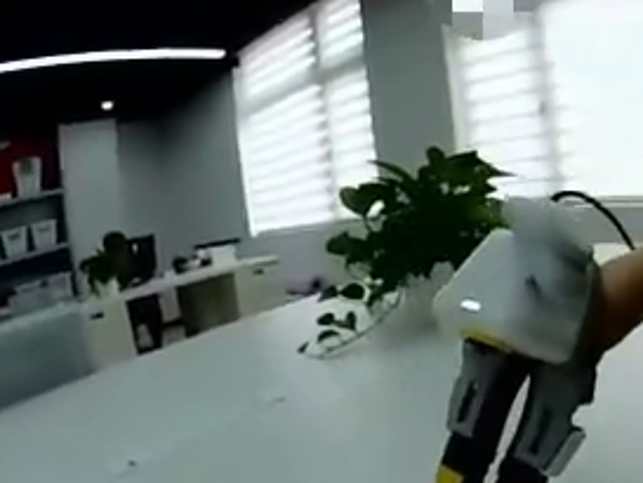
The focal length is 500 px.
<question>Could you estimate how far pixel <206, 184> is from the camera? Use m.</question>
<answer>Approximately 4.847 m</answer>
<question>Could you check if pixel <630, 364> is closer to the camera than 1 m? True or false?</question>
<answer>True</answer>
